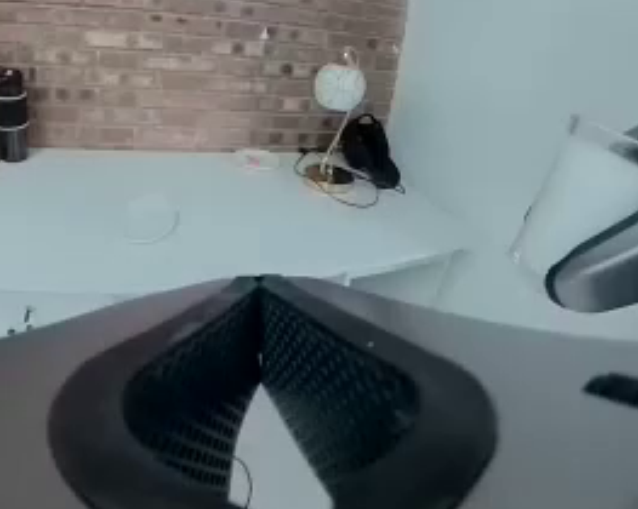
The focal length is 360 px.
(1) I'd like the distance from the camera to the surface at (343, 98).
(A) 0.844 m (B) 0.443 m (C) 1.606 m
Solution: A
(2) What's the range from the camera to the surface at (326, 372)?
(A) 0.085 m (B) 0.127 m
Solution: A
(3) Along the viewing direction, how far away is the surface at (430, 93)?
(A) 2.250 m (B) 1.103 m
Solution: B
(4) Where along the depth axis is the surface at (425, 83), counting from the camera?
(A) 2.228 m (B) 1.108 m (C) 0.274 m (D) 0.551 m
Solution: B
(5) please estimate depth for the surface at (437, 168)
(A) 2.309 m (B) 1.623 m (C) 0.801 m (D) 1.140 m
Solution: D
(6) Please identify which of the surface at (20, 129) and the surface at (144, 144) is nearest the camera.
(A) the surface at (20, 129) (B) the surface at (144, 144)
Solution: A
